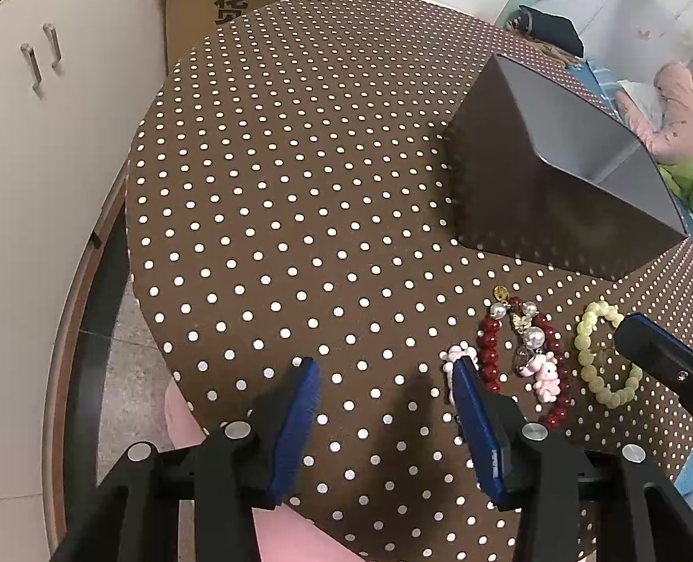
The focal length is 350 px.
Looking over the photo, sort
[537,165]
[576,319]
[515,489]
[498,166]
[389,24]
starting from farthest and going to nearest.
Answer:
[389,24] → [576,319] → [498,166] → [537,165] → [515,489]

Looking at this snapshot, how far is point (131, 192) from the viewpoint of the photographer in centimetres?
14.4

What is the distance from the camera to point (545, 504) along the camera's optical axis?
0.049 m

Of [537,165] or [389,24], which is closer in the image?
[537,165]

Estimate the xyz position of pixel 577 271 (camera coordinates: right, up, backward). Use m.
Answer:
(0.147, 0.006, -0.187)

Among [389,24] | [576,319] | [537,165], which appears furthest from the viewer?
[389,24]

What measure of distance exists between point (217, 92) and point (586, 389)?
0.284 m

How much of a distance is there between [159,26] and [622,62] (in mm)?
2146

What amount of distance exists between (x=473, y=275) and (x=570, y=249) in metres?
0.062

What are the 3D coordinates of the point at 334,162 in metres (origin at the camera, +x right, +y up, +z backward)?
(-0.007, 0.063, -0.178)

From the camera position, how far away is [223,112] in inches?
7.00

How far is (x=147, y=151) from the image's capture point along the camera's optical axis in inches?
6.11

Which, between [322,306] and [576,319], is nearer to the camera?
[322,306]

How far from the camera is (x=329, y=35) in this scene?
0.789 ft

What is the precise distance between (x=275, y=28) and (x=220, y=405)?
0.921ft

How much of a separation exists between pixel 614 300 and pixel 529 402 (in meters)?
0.116

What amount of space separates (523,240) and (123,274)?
99.9 centimetres

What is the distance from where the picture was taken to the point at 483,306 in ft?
0.531

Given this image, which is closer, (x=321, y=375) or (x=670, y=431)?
(x=321, y=375)

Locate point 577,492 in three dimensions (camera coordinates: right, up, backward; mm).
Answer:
(45, -44, -50)

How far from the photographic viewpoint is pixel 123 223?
901 millimetres

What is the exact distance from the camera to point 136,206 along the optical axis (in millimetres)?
142

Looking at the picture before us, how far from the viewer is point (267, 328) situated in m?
0.135
